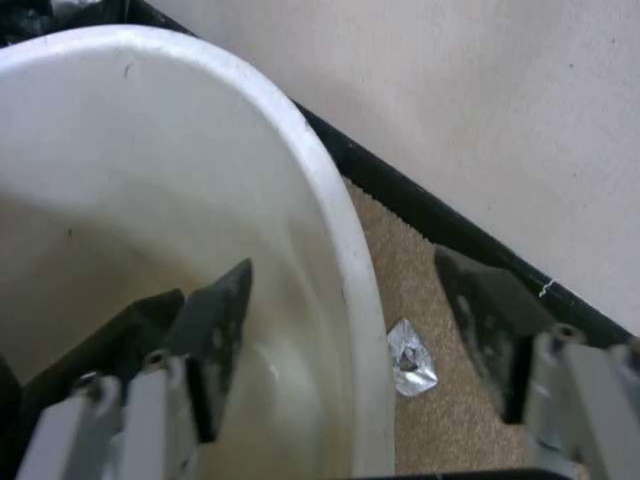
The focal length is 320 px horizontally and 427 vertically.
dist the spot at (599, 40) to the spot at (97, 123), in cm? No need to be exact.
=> Looks like 30 cm.
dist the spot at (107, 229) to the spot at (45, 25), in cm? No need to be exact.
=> Looks like 46 cm.
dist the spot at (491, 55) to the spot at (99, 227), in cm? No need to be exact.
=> Looks like 29 cm.
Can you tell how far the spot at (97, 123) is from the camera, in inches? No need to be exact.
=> Maybe 7 in.
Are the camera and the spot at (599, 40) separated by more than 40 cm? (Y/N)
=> N
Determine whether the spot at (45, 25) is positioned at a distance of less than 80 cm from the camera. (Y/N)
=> Y
